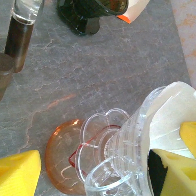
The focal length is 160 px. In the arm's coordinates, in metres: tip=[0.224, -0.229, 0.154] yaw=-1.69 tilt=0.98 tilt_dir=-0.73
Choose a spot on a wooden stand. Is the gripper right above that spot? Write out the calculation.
Wooden stand: pixel (0, 78)
Spot straight below the gripper: (21, 152)
Error right in the picture ≈ -0.046 m
Error up in the picture ≈ 0.059 m
Picture right, in the arm's axes = (cos(yaw), sin(yaw)) = (cos(-1.69), sin(-1.69)) = (-0.119, -0.993)
Picture up, in the arm's axes = (-sin(yaw), cos(yaw)) = (0.993, -0.119)
Move = error right × picture right + error up × picture up = -0.046 × (-0.119, -0.993) + 0.059 × (0.993, -0.119) = (0.064, 0.039) m
Goal = tip + move = (0.224, -0.229) + (0.064, 0.039) = (0.288, -0.190) m
Distance to move = √(0.064² + 0.039²) = 0.075 m
Lined up (within 0.02 m)? 0.075 ≥ 0.02, so no
